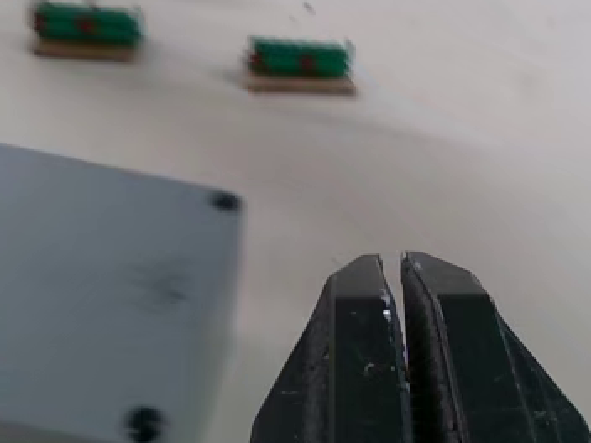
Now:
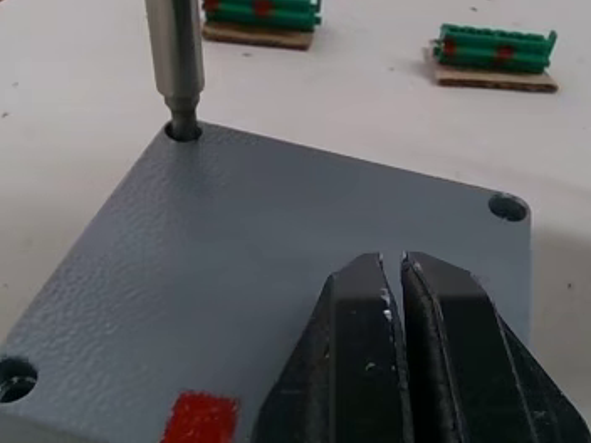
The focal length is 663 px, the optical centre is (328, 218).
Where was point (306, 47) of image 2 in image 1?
[127, 61]
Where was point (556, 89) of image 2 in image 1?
[354, 91]
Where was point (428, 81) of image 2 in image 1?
[240, 88]
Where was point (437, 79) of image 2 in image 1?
[247, 86]
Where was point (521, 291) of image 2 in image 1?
[214, 263]
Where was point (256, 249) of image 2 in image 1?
[3, 241]
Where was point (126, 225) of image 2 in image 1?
out of view
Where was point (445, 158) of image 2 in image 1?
[243, 157]
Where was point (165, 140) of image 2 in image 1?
out of view
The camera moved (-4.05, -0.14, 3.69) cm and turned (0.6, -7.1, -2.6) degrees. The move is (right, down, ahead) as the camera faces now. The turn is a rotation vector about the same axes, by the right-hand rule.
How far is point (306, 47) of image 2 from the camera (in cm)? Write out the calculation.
Match in image 1: (127, 61)
Lens distortion: small
Corrected for the turn = (127, 61) rotated by (-0.6, 7.1, 2.6) degrees = (221, 66)
Parallax in x = 221 - 306 = -85 px
Pixels from centre = 221 - 328 = -107 px
Depth = (focal length * move right - pixels from centre * move ahead) / parallax = (663 * (-4.05) - (-107) * 3.69) / (-85) = (-2685.15 - (-394.83)) / (-85) = -2290.32 / (-85) = 26.9 cm
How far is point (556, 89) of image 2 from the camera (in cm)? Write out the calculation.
Match in image 1: (354, 91)
Lens distortion: small
Corrected for the turn = (354, 91) rotated by (-0.6, 7.1, 2.6) degrees = (443, 100)
Parallax in x = 443 - 556 = -113 px
Pixels from centre = 443 - 328 = 115 px
Depth = (focal length * move right - pixels from centre * move ahead) / parallax = (663 * (-4.05) - 115 * 3.69) / (-113) = (-2685.15 - 424.35) / (-113) = -3109.5 / (-113) = 27.5 cm
